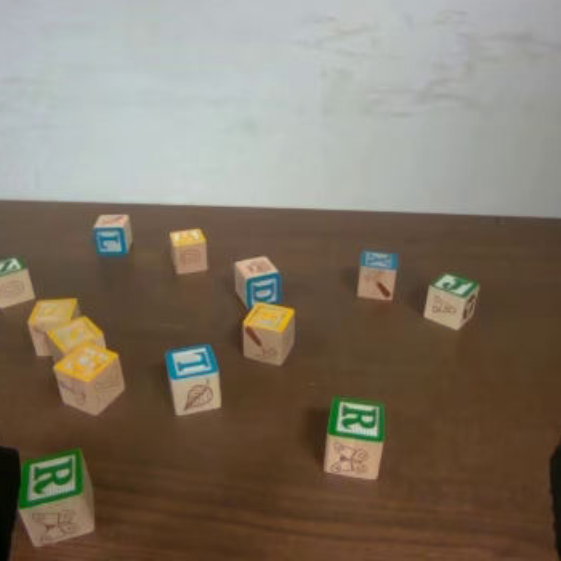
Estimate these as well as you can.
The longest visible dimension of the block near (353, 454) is 4.2 centimetres.
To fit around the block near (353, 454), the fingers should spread 3.0 centimetres.
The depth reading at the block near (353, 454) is 28.5 centimetres.
